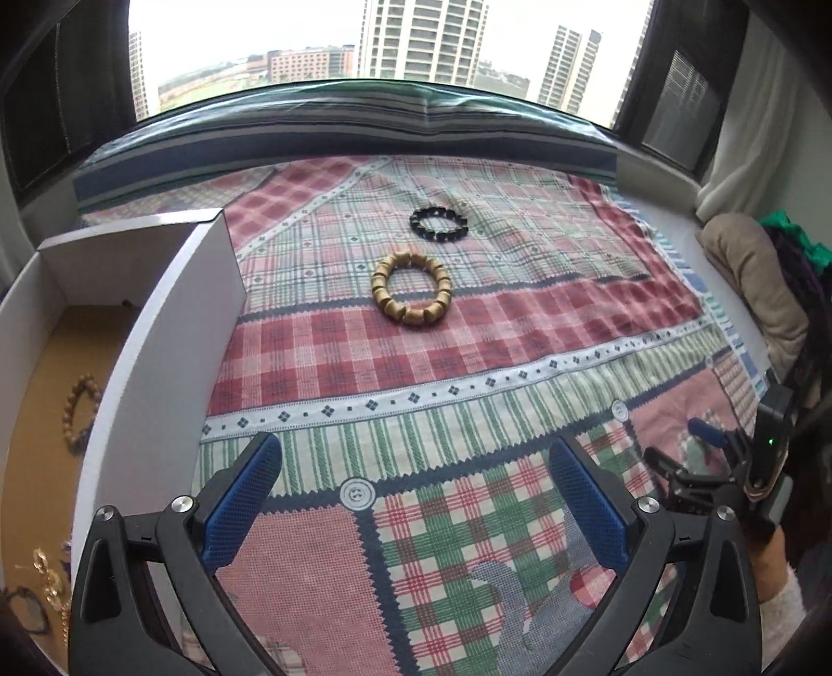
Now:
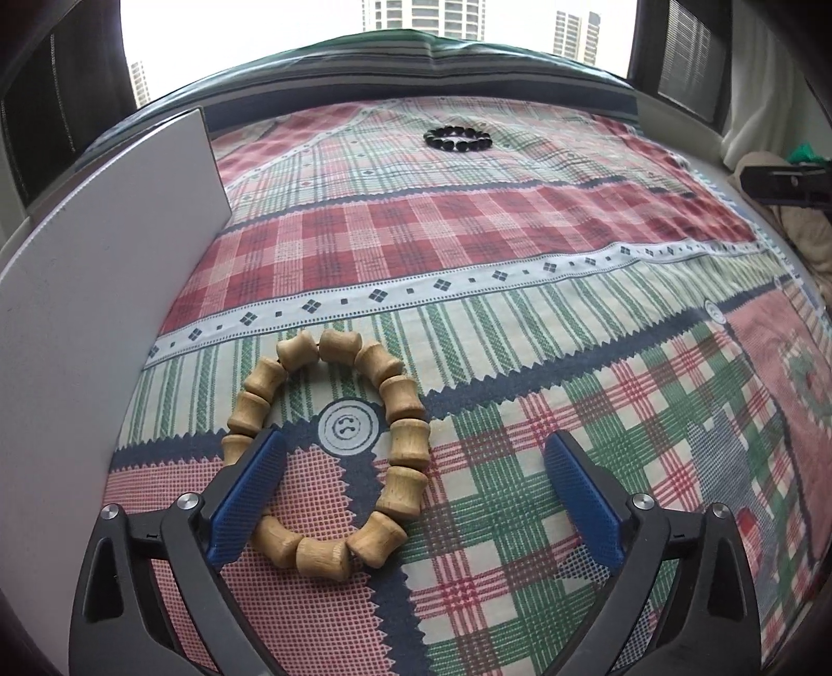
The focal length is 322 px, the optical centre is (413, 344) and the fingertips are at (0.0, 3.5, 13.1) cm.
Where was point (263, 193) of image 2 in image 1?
[272, 276]
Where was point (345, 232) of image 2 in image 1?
[345, 341]
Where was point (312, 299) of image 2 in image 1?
[328, 405]
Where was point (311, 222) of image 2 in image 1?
[318, 326]
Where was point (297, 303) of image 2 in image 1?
[317, 407]
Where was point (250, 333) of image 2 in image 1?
[287, 428]
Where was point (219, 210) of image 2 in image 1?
[238, 296]
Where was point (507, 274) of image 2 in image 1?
[459, 389]
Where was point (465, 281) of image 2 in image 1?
[429, 395]
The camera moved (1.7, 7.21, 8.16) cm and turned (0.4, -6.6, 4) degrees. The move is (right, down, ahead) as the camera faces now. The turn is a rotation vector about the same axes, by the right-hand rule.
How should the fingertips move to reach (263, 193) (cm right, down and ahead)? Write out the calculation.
Same point in image 1: (272, 276)
Lens distortion: too large to triangulate
Estimated depth ≈ 23.5 cm
Right of the camera ≈ -13.0 cm
Down from the camera ≈ -13.1 cm
From the fingertips = (right, down, depth) - fingertips = (-13.0, -13.1, 23.5) - (0.0, 3.5, 13.1) = (-13.0, -16.6, 10.4) cm
Between the fingers? no
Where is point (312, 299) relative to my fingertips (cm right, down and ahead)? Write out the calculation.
Same point in image 1: (328, 405)
Lens distortion: small
With the camera's turn undone = (328, 405) rotated by (-0.4, 6.6, -4) degrees = (371, 410)
Disparity in y = 410 - 299 = 111 px
Pixels from centre = 410 - 344 = 66 px
Depth = (focal length × move down - pixels from centre × move ahead) / disparity = (322 × 7.21 - 66 × 8.16) / 111 = (2321.62 - 538.56) / 111 = 1783.06 / 111 = 16.1 cm
Right of the camera ≈ -5.2 cm
Down from the camera ≈ -2.3 cm
From the fingertips = (right, down, depth) - fingertips = (-5.2, -2.3, 16.1) - (0.0, 3.5, 13.1) = (-5.2, -5.8, 3.0) cm
Between the fingers? no
